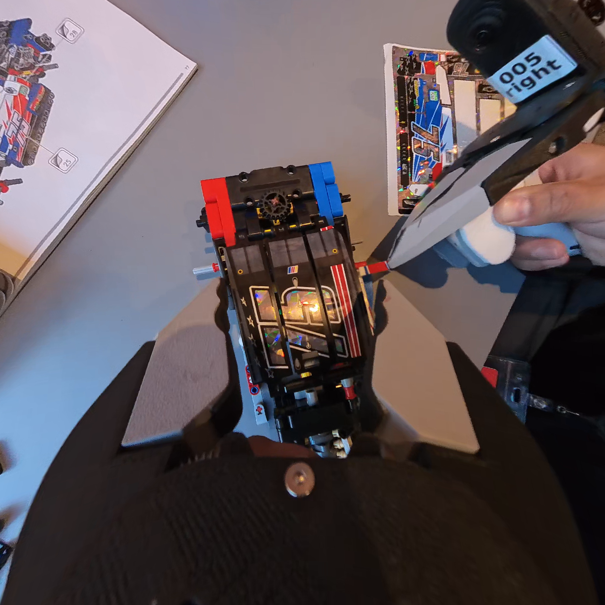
Compute the depth of the spot at x=584, y=28 in camera coordinates.
Maybe 148 mm.
How far is the spot at x=447, y=338 from me, looking through this camera?
229 mm.
Looking at this photo, what's the depth of the spot at x=2, y=121?
Close to 193 mm.
What's the distance to the spot at x=326, y=33 from the camera position?
The spot at x=326, y=33 sits about 230 mm away.
The spot at x=523, y=220 closer than 110 mm to the lens?
No
Could you estimate how far the spot at x=572, y=181 is from the camera?
About 153 mm from the camera.
What distance separates the spot at x=231, y=138 from the camera?
The camera is 216 mm from the spot at x=231, y=138.
Judging from the image, how far is the spot at x=2, y=121 from the spot at x=447, y=338?
My estimate is 400 mm.
